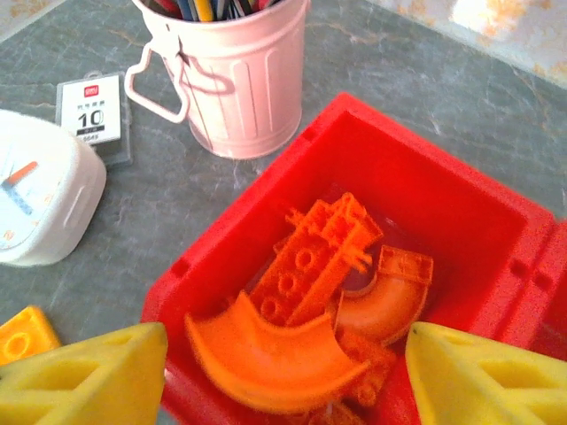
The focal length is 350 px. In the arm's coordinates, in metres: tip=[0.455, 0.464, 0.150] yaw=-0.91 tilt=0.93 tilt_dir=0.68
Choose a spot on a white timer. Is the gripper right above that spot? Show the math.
White timer: pixel (54, 174)
Going straight down, the gripper lands at: (293, 358)
Error right in the image ≈ -0.147 m
Error up in the image ≈ 0.106 m
Image right, in the arm's axes = (cos(yaw), sin(yaw)) = (cos(-0.91), sin(-0.91)) = (0.614, -0.790)
Image up, in the arm's axes = (-sin(yaw), cos(yaw)) = (0.790, 0.614)
Move = error right × image right + error up × image up = -0.147 × (0.614, -0.790) + 0.106 × (0.790, 0.614) = (-0.007, 0.181) m
Target = tip + move = (0.455, 0.464) + (-0.007, 0.181) = (0.448, 0.645) m
Distance to move = √((-0.007)² + 0.181²) = 0.181 m
Lined up (within 0.02 m)? 0.181 ≥ 0.02, so no
